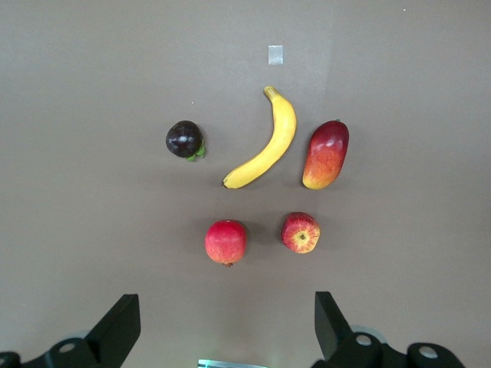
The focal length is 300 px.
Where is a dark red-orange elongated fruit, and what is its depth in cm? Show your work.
Location: (327, 145)
Edge pixels: (319, 189), (333, 120)
Size in the image = √((333 - 319)² + (189 - 120)²) = 70 px
Actual size ≈ 11.5 cm
Depth = focal length × actual size / size in the image = 300 × 11.5 / 70 = 49.3 cm
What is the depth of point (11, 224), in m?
0.598
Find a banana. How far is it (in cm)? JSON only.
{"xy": [246, 172], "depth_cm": 51.2}
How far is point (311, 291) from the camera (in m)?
0.604
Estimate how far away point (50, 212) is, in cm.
58.8
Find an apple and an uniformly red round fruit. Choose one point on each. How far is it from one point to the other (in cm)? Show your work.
Apple: at (301, 231), depth ≈ 51.2 cm
Uniformly red round fruit: at (225, 239), depth ≈ 51.7 cm
Gap across the image ≈ 13.0 cm
Depth gap = 51.7 - 51.2 = 0.5 cm
Total distance = √(gap across the image² + depth gap²) = √(13.0² + 0.5²) = 13.0 cm
